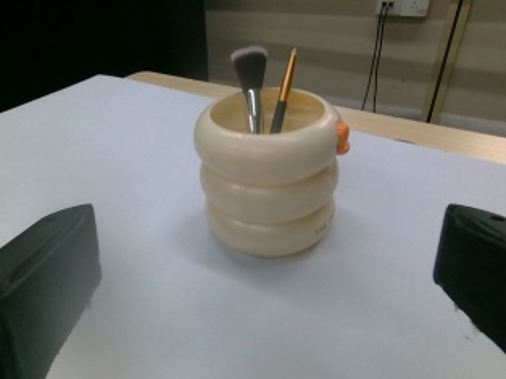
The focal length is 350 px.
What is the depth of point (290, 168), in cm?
20.9
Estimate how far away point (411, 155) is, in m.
0.356
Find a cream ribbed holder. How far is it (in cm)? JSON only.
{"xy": [266, 173], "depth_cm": 20.9}
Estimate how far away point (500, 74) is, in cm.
118.8
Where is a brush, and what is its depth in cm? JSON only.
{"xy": [250, 57], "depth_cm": 25.2}
